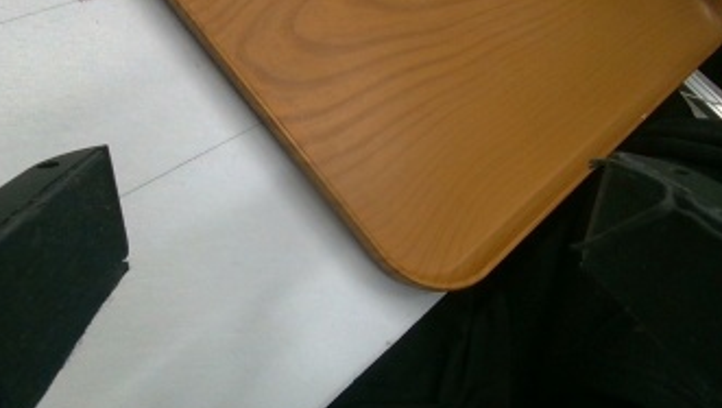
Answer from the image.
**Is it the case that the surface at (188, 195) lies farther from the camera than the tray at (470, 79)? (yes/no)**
No.

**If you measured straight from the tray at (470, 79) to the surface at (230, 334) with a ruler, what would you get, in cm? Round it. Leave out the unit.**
18

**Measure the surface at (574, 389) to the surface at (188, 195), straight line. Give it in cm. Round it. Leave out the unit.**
19

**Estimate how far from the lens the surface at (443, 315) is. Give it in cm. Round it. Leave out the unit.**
25

